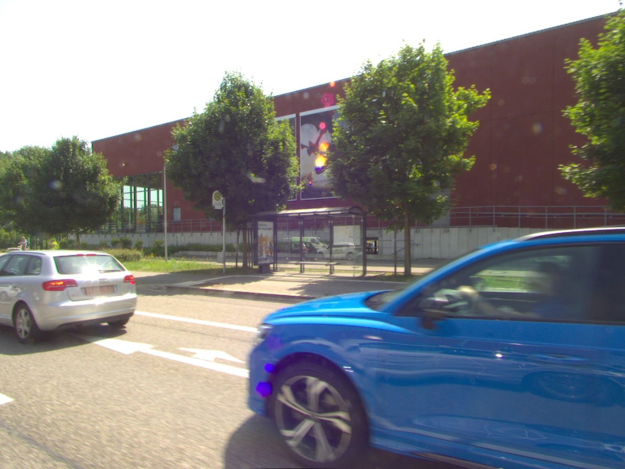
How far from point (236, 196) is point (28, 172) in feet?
68.4

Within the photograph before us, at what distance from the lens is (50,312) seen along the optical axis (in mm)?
5535

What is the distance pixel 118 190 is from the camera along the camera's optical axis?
2770 centimetres

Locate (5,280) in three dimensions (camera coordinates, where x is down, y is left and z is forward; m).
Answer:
(0.73, 5.09, 6.09)

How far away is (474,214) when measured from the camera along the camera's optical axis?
2340cm

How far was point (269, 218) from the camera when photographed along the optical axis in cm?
1669

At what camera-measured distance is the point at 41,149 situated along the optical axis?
2852cm

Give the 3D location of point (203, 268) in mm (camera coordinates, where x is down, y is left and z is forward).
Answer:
(1581, 5310, 18279)

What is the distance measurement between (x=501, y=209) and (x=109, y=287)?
21874 mm

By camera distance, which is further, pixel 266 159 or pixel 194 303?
pixel 266 159

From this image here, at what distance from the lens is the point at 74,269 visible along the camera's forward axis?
6303 mm

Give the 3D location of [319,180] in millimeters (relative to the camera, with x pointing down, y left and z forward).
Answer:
(-3829, -478, 28537)

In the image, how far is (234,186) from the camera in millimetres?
15944

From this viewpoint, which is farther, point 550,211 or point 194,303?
point 550,211

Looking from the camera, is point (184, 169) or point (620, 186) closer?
point (620, 186)

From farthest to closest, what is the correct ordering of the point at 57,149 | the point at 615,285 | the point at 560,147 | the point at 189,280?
the point at 57,149, the point at 560,147, the point at 189,280, the point at 615,285

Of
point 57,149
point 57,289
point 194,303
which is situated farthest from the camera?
point 57,149

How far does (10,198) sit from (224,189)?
20.5m

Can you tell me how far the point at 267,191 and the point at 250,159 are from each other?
148 centimetres

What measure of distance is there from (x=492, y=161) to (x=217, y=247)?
2007 centimetres

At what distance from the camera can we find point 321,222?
28485 mm

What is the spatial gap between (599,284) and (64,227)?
29.3 meters

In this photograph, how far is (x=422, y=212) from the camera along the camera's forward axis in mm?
13388
